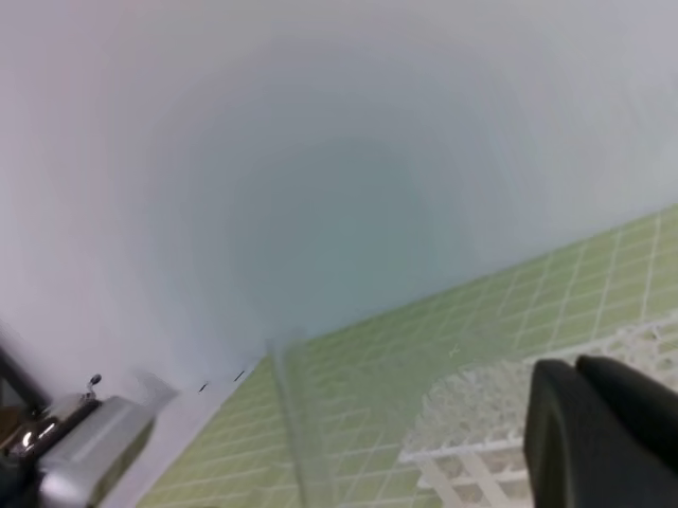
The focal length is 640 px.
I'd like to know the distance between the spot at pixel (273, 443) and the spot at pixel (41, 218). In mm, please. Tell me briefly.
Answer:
The distance is about 751 millimeters.
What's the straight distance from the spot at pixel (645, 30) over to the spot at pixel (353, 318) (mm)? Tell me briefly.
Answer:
I'd say 603 millimeters.
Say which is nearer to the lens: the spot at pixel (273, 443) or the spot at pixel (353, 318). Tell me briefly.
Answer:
The spot at pixel (273, 443) is closer to the camera.
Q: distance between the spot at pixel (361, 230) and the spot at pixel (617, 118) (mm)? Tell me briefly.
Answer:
Around 384 millimeters.
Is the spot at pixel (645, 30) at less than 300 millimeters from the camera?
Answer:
No
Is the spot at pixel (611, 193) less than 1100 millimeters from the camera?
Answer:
Yes
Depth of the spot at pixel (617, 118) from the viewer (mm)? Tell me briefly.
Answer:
Estimated at 742 millimeters.
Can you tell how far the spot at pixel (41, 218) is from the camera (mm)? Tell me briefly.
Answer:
Roughly 1309 millimeters.
